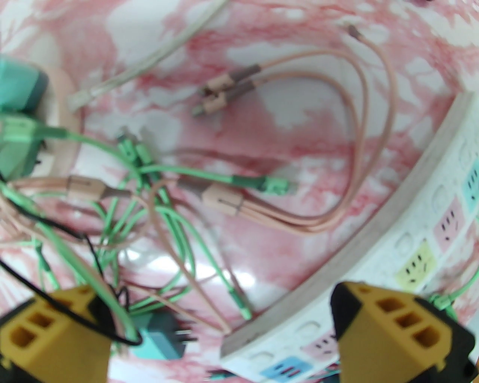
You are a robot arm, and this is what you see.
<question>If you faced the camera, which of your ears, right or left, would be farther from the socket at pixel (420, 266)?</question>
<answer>Right</answer>
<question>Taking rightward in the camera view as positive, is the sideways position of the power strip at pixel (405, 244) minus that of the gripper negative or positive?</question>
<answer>Positive</answer>
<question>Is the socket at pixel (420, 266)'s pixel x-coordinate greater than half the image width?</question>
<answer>Yes</answer>
